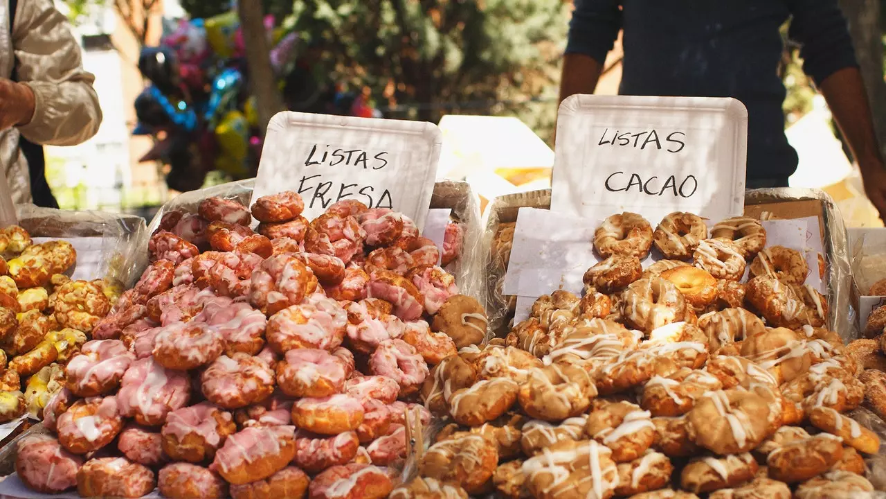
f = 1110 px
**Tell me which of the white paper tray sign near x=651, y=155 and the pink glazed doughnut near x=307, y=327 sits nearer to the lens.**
pink glazed doughnut

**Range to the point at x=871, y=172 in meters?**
1.37

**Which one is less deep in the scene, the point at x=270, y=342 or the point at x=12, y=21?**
point at x=270, y=342

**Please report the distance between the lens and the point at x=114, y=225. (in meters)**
1.25

